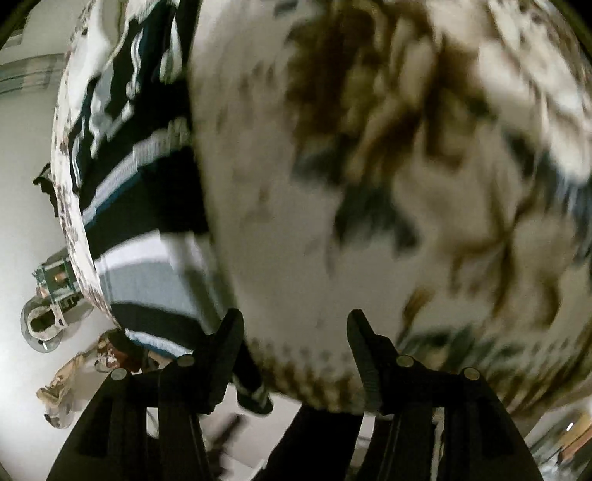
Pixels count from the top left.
Looking at the cream blanket at (412, 184) and the spot at (265, 336), what sits nearer the lens is the cream blanket at (412, 184).
The front-to-back separation from the spot at (448, 102) back to the spot at (299, 193) is 6.2 cm.
Weighing the spot at (107, 310) against the spot at (192, 111) for camera distance, the nearer is the spot at (192, 111).
